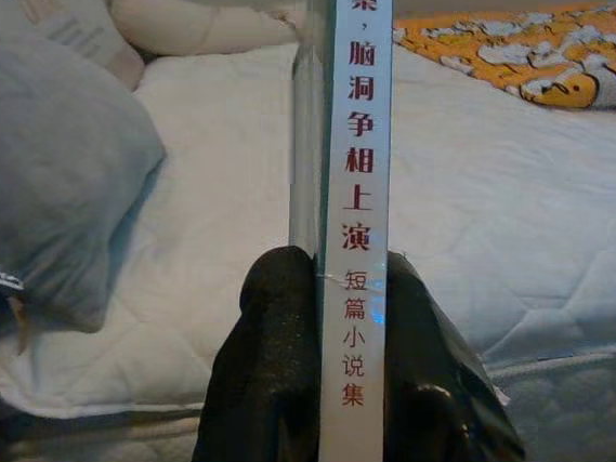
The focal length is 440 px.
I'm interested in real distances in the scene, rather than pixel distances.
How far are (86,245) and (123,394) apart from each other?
0.141 metres

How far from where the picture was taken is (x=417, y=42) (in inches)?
46.69

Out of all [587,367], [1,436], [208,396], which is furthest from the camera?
[587,367]

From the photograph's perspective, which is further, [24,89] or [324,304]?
[24,89]

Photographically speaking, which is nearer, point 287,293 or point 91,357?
point 287,293

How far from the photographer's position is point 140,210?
0.562 m

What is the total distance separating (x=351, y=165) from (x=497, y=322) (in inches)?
16.67

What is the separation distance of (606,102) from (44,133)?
33.14 inches

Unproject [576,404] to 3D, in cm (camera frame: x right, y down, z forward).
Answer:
(30.1, 19.4, 49.5)

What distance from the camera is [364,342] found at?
0.065 meters

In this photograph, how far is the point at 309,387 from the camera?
59 mm

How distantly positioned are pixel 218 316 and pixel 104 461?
0.170m

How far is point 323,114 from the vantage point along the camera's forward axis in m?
0.075

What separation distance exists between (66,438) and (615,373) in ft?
1.837

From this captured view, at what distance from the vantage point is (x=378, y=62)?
75 millimetres

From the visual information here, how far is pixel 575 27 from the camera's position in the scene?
1219 millimetres

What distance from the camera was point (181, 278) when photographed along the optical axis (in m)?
0.457

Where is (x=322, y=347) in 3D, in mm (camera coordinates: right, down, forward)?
(2, 17, 64)

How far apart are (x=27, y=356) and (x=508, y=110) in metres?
0.797

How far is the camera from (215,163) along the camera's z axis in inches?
26.35

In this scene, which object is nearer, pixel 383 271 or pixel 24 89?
pixel 383 271

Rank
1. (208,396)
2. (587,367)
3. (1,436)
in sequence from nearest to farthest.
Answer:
(208,396), (1,436), (587,367)

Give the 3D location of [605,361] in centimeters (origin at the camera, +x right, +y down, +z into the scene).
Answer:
(31.7, 13.9, 47.0)
